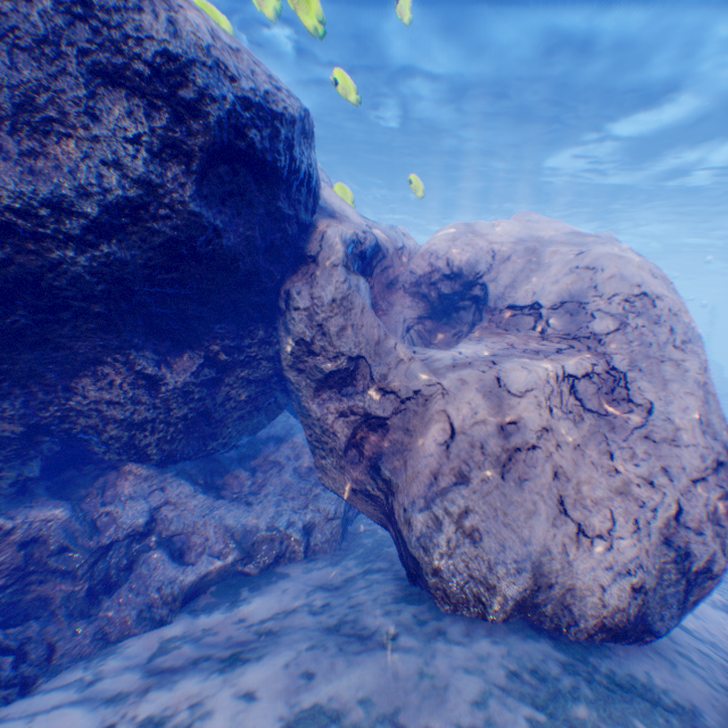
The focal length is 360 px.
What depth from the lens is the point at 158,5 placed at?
2926 mm

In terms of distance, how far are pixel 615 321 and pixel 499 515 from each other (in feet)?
10.6

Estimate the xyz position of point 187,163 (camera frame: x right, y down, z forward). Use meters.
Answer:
(-1.62, -1.84, 3.34)

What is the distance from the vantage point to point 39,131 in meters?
2.87

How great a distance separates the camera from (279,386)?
245 inches

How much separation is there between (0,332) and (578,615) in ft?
20.2

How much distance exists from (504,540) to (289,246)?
172 inches

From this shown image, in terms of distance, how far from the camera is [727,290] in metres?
52.4

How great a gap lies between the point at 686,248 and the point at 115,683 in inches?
1719

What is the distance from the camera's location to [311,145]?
15.0 feet

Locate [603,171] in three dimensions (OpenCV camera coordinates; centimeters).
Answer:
(1218, -981, 1852)

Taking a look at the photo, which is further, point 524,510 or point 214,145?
point 524,510

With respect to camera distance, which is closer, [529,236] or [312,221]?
[312,221]

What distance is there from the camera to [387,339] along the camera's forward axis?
16.5 feet

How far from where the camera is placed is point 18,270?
317 cm

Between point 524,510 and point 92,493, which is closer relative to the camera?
point 524,510

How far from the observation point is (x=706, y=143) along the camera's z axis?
49.1ft

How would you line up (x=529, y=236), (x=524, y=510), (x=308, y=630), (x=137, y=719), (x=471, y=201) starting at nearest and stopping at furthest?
(x=137, y=719), (x=308, y=630), (x=524, y=510), (x=529, y=236), (x=471, y=201)

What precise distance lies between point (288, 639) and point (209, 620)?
1499 mm

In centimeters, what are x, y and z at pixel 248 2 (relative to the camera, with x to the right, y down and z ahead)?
(-328, -1027, 1035)

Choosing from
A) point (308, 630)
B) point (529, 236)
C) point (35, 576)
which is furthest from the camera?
point (529, 236)

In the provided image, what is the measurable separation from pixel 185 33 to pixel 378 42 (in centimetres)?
1126

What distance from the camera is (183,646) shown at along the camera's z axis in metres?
3.87
